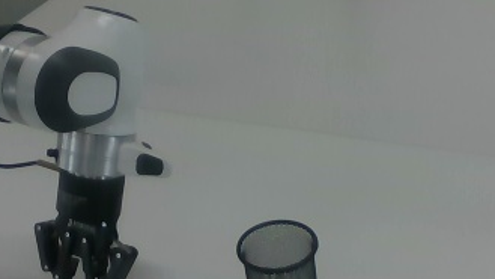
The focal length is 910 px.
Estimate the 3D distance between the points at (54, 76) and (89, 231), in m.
0.218
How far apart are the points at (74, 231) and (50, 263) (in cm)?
5.7
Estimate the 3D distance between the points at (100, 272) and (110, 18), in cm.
29.7
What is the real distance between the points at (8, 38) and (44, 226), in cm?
24.9
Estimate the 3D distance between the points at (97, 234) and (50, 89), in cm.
20.8
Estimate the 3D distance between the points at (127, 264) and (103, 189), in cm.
9.3
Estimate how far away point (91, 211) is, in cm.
101.9
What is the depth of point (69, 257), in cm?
106.8
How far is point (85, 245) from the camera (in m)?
1.039
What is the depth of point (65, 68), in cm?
90.4
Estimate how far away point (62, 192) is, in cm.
102.6
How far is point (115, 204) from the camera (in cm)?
103.5
